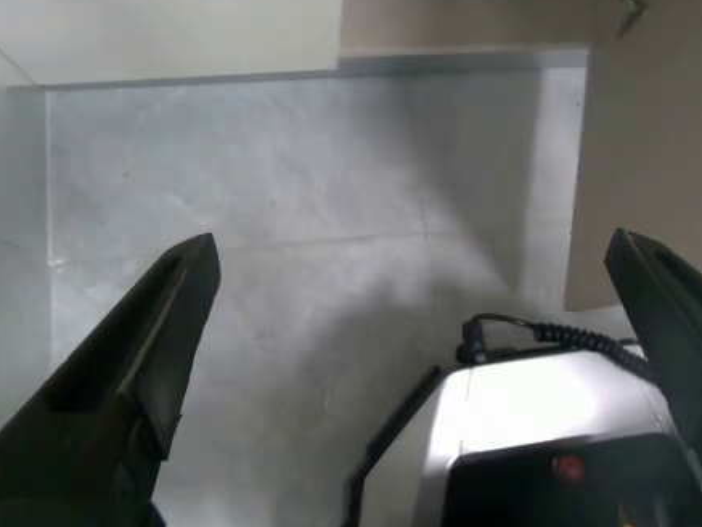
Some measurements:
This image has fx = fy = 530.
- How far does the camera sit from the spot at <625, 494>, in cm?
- Roughly 52.1 centimetres from the viewpoint.
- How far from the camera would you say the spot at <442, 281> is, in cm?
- That's 80.4 centimetres.
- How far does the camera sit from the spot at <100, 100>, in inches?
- Approximately 32.1 inches.
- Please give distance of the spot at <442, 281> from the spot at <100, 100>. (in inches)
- Approximately 23.2 inches.
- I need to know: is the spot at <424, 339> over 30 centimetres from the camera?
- yep
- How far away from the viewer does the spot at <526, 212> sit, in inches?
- I'd say 32.8 inches.
